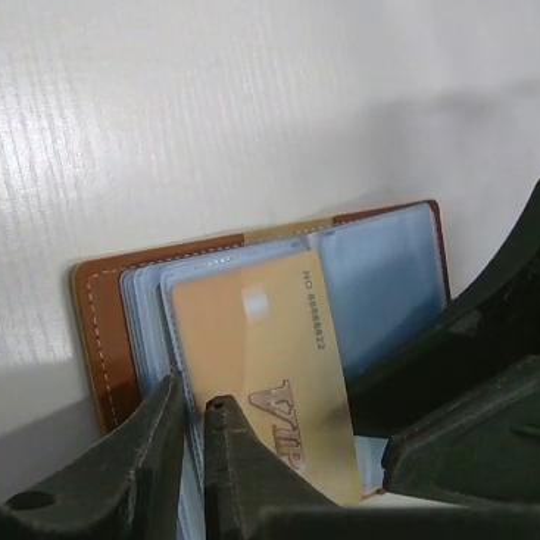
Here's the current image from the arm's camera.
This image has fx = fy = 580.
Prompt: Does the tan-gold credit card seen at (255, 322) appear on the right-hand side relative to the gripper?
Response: Yes

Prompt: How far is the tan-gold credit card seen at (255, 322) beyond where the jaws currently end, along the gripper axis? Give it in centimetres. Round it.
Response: 3 centimetres

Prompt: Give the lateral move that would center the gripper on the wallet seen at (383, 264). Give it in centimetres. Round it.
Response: 6 centimetres to the right

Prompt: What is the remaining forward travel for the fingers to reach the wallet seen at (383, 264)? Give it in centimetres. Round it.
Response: 6 centimetres

